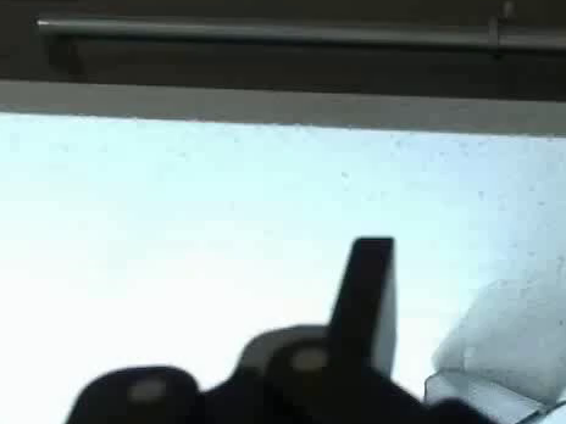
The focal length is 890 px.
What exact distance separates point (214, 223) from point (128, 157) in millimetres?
60

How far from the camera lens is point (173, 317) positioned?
594 mm

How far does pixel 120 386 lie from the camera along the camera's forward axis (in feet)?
0.370

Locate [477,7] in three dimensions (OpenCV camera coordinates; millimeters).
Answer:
(131, -140, 593)

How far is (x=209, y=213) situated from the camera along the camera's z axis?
53.2 centimetres

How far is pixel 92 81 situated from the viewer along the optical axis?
558 millimetres

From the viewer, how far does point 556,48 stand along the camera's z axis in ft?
1.569

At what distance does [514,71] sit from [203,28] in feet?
0.613

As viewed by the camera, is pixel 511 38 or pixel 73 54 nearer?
pixel 511 38

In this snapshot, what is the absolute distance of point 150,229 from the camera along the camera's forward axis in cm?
55.3

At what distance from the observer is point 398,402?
0.105 metres

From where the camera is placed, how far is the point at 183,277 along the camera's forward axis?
0.570 metres

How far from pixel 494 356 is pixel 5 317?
0.323 m

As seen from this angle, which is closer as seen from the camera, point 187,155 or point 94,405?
point 94,405

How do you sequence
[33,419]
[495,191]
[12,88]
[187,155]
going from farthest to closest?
1. [33,419]
2. [12,88]
3. [187,155]
4. [495,191]

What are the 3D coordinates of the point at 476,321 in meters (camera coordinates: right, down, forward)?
(0.114, 0.065, 0.523)

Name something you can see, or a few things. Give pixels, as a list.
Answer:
- strainer (477, 397)

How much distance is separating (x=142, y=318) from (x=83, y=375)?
0.081 metres
